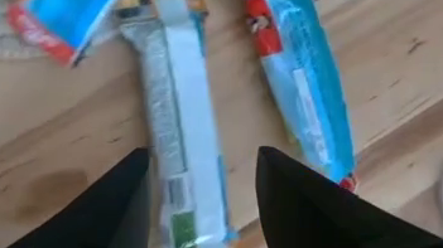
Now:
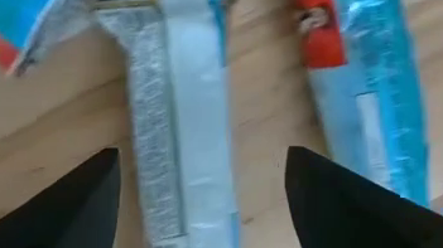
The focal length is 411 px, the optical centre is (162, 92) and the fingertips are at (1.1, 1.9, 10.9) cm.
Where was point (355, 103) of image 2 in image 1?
[291, 76]
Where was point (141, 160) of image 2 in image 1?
[154, 120]
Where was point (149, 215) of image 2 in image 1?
[162, 158]
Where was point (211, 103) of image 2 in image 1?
[198, 80]
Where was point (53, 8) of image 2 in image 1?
[99, 22]
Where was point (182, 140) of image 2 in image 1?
[181, 105]
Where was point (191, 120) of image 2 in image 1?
[186, 91]
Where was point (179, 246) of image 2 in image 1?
[184, 178]
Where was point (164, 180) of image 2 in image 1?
[171, 132]
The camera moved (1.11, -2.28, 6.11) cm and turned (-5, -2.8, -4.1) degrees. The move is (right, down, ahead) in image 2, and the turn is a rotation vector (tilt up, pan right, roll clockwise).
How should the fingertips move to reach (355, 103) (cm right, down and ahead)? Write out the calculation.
In image 1: (291, 76)
Lens distortion: small
Corrected for the turn = (291, 76) rotated by (5, 2.8, 4.1) degrees = (316, 50)
Disparity in y = 50 - 103 = -53 px
Pixels from centre = 50 - 92 = -42 px
Depth = (focal length * move down - pixels from centre * move ahead) / disparity = (411 * (-2.28) - (-42) * 6.11) / (-53) = (-937.08 - (-256.62)) / (-53) = -680.46 / (-53) = 12.8 cm
Right of the camera = (x - centre x) * depth / focal length = (355 - 162) * 12.8 / 411 = 6.0 cm
Down from the camera = (y - centre y) * depth / focal length = (103 - 92) * 12.8 / 411 = 0.3 cm
From the fingertips = (right, down, depth) - fingertips = (6.0, 0.3, 12.8) - (1.1, 1.9, 10.9) = (4.9, -1.6, 1.9) cm
Between the fingers? no
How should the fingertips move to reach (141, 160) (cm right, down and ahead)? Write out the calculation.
In image 1: (154, 120)
Lens distortion: small
Corrected for the turn = (154, 120) rotated by (5, 2.8, 4.1) degrees = (173, 84)
Disparity in y = 84 - 160 = -76 px
Pixels from centre = 84 - 92 = -8 px
Depth = (focal length * move down - pixels from centre * move ahead) / disparity = (411 * (-2.28) - (-8) * 6.11) / (-76) = (-937.08 - (-48.88)) / (-76) = -888.2 / (-76) = 11.7 cm
Right of the camera = (x - centre x) * depth / focal length = (141 - 162) * 11.7 / 411 = -0.6 cm
Down from the camera = (y - centre y) * depth / focal length = (160 - 92) * 11.7 / 411 = 1.9 cm
From the fingertips = (right, down, depth) - fingertips = (-0.6, 1.9, 11.7) - (1.1, 1.9, 10.9) = (-1.7, 0.0, 0.8) cm
Between the fingers? maybe
